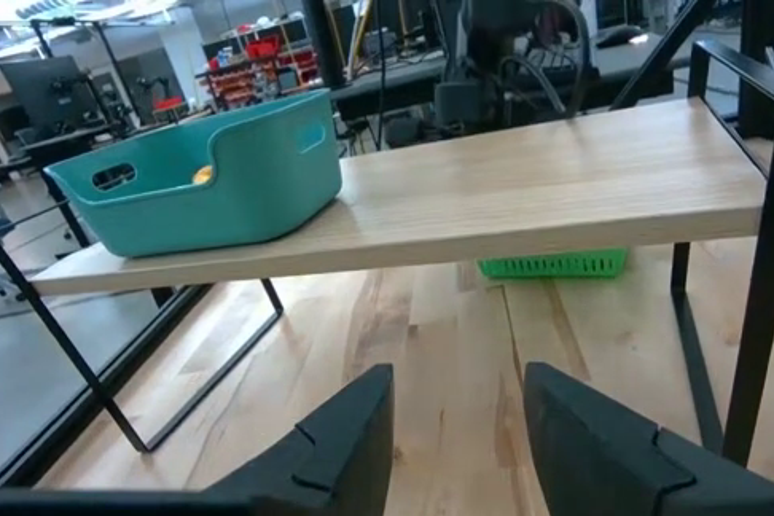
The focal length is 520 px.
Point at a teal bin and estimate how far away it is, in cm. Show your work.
Location: (153, 214)
Edges: (83, 216), (337, 154)
Span in the image = √((337 − 83)² + (216 − 154)²) = 261 px
Physical span ≈ 14.7 cm
Distance from the camera = focal length × physical span ÷ span in the image = 520 × 14.7 ÷ 261 = 29.3 cm
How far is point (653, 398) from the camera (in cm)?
29.5
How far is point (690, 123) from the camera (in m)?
0.27
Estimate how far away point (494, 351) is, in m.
0.37
